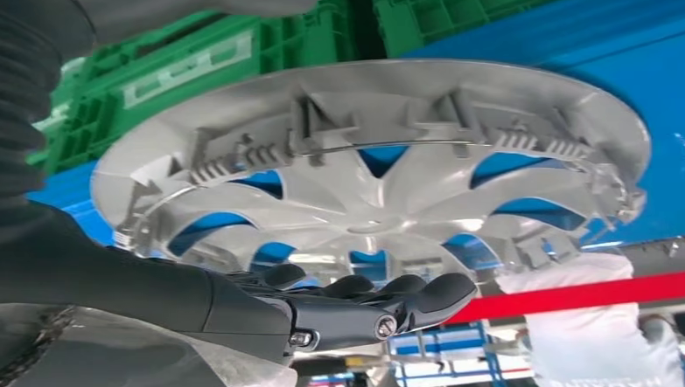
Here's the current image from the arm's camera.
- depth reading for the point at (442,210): 37.0 cm
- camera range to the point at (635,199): 31.0 cm
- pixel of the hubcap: (375,170)
